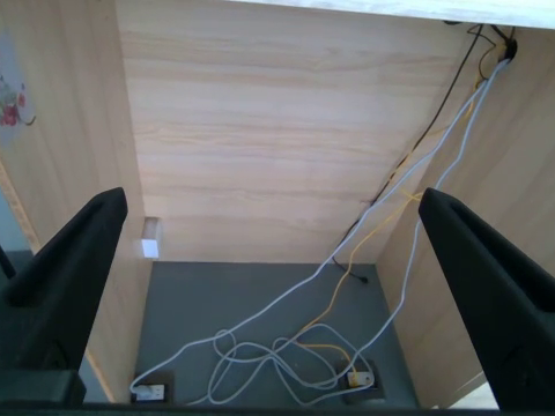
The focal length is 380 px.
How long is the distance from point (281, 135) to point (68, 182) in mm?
519

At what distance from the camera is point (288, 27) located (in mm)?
722

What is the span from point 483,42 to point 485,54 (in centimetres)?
2.6

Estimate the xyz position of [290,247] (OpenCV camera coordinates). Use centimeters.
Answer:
(3.8, 12.4, 117.7)

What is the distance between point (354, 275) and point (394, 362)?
0.268m

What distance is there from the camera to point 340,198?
1.051 meters

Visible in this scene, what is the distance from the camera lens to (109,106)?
0.630m

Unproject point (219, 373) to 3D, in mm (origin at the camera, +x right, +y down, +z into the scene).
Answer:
(-150, 425, 974)

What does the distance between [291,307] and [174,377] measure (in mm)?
370

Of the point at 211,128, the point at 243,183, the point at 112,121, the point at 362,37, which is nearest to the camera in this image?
the point at 112,121

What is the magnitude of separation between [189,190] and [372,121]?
46.3cm

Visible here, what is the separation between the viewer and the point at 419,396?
3.346 ft

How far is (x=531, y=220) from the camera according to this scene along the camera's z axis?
0.724 metres

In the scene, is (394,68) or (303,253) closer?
(394,68)

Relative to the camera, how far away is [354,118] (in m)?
0.879

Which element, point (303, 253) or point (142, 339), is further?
point (303, 253)

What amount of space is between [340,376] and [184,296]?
0.471 meters

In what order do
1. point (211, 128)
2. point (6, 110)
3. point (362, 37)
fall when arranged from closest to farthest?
point (6, 110) < point (362, 37) < point (211, 128)

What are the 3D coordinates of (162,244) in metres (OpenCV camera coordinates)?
(-0.331, 0.108, 1.096)

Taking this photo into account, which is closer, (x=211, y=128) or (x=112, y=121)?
(x=112, y=121)

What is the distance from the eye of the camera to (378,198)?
1.062 meters

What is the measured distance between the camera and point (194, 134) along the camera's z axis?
33.61 inches

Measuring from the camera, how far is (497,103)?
0.799m
